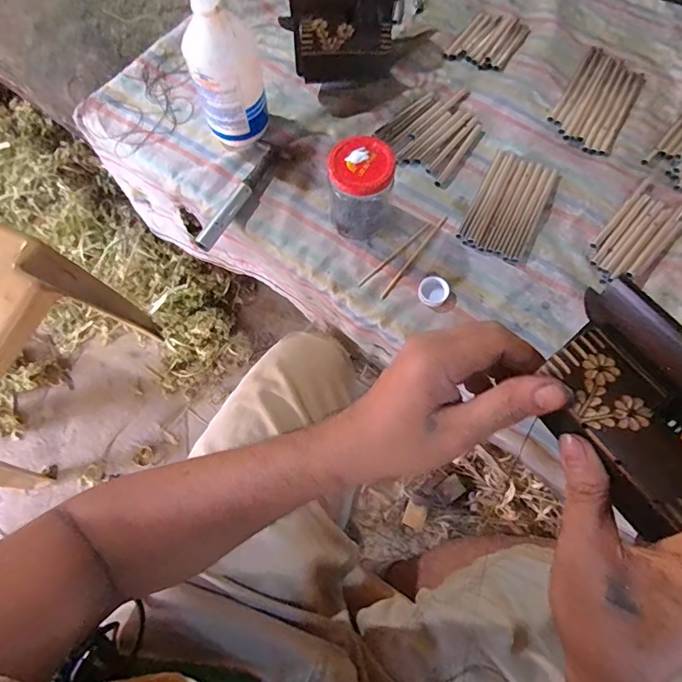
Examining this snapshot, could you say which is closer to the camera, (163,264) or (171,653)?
(171,653)

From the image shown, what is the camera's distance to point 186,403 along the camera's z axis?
3.297 ft

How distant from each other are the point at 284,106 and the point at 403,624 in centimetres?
60.1

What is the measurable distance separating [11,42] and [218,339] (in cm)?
58.8

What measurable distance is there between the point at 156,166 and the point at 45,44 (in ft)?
0.878

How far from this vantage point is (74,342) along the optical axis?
1050 mm

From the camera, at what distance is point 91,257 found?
980 mm

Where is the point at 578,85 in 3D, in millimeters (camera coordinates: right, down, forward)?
(291, -313, 565)

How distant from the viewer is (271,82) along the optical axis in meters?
0.601

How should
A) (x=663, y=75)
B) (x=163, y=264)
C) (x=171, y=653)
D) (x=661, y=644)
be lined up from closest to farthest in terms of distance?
(x=661, y=644), (x=171, y=653), (x=663, y=75), (x=163, y=264)

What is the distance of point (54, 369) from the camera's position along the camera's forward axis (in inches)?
40.51

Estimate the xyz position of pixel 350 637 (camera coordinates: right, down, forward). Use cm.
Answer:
(1.0, 28.8, 44.7)

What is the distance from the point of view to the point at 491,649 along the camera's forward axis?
1.383ft

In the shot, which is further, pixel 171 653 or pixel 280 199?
pixel 280 199

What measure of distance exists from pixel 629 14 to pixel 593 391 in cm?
64.2

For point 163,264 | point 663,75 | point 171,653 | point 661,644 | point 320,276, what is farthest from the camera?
point 163,264

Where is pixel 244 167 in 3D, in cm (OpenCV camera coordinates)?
(-11.4, -20.6, 54.6)

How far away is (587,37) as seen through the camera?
0.595m

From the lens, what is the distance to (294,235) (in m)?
0.517

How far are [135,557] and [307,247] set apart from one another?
33.8 cm

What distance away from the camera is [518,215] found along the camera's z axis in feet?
1.686

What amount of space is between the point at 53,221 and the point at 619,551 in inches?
43.65

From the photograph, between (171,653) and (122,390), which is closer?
(171,653)
